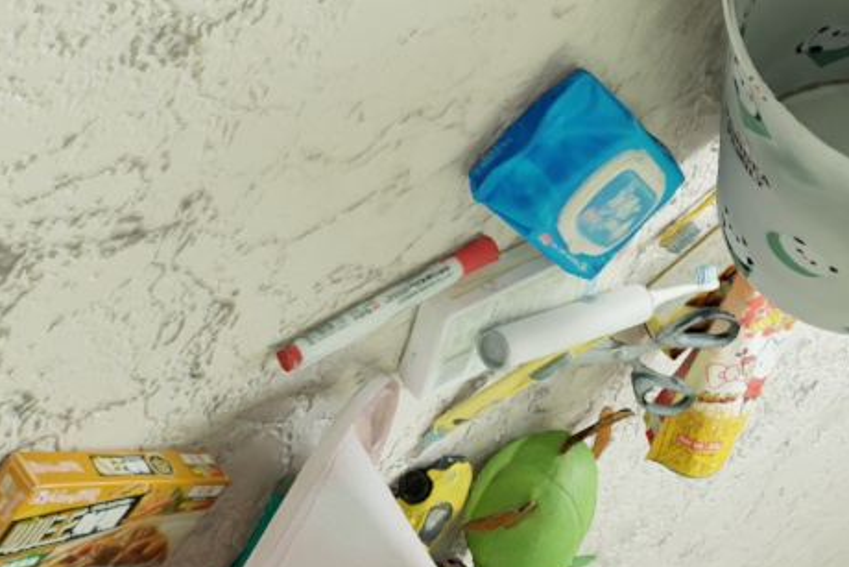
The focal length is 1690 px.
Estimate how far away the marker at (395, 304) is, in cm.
94.4
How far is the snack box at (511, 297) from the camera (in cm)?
104.3
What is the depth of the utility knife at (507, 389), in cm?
113.0
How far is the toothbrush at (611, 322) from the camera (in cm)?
107.8
